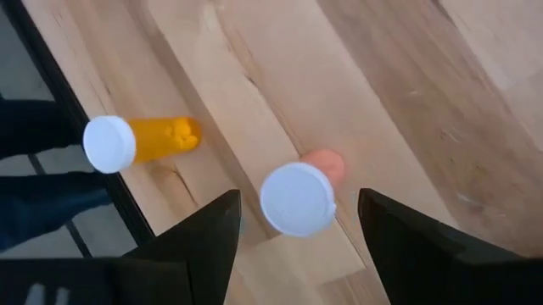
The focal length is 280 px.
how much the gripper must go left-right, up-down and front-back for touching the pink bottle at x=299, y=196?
Left 0.3 cm; up 0.7 cm; back 1.1 cm
